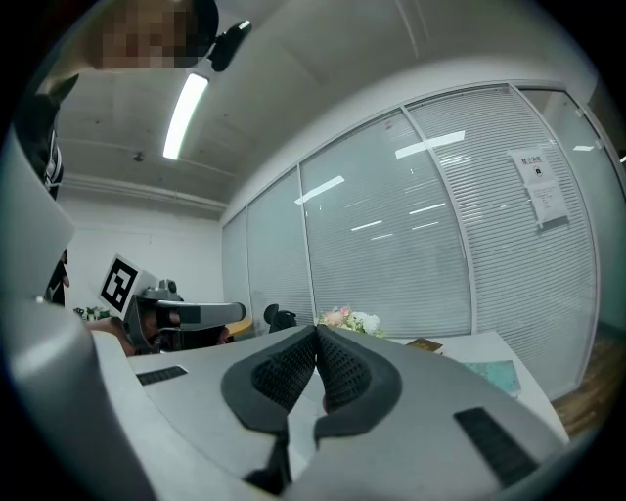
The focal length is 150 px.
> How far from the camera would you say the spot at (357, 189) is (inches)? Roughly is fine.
42 inches.
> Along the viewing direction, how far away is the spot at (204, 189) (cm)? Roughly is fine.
269 centimeters.
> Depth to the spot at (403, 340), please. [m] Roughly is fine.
0.76 meters.
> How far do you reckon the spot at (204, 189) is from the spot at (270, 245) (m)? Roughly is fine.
2.56 meters.
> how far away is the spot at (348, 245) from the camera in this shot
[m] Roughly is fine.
1.09 meters.
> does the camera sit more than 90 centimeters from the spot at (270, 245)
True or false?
True.
